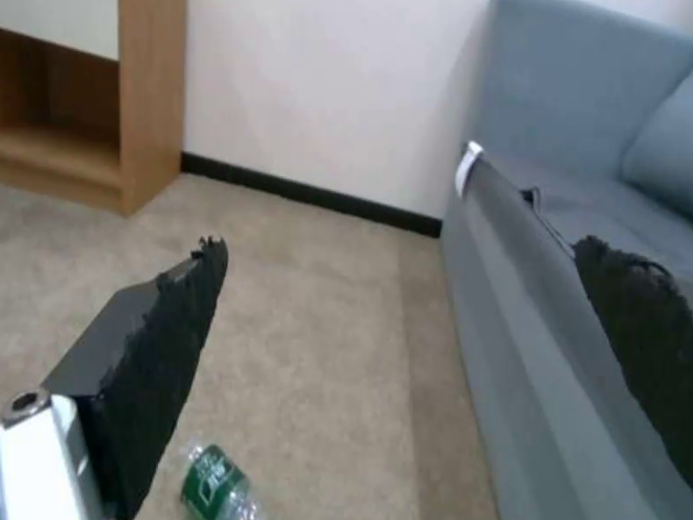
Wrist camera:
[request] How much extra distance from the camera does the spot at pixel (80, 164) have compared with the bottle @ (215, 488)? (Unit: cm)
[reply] 56.5 cm
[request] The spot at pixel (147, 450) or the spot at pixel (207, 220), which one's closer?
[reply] The spot at pixel (147, 450)
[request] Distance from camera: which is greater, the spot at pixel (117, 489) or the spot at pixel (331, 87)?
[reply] The spot at pixel (331, 87)
